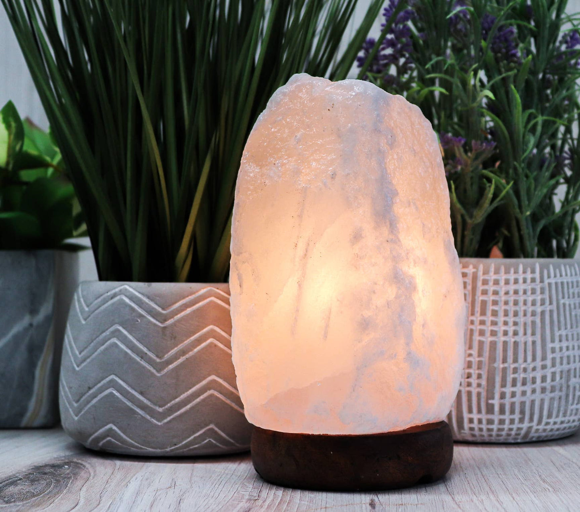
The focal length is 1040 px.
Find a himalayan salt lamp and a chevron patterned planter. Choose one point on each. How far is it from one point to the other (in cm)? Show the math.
Himalayan salt lamp: pixel (345, 291), depth ~ 45.5 cm
Chevron patterned planter: pixel (152, 370), depth ~ 51.9 cm
Difference across the image ~ 10.2 cm
Depth difference = 51.9 - 45.5 = 6.4 cm
Distance = sqrt(difference across the image**2 + depth difference**2) = sqrt(10.2**2 + 6.4**2) = 12.0 cm
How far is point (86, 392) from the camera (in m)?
0.527
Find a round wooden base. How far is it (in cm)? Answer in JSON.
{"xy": [354, 457], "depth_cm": 45.7}
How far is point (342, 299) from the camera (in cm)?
45.4
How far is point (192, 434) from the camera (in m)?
0.520
